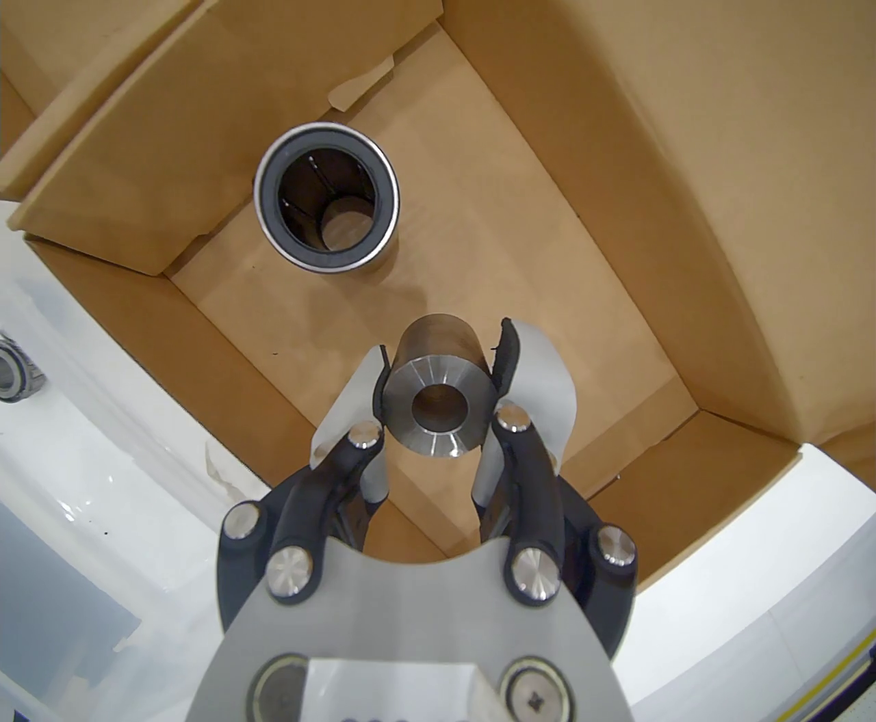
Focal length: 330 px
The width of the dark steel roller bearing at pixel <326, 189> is 5.0 cm.
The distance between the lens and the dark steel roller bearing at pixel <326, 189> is 15.2 cm.
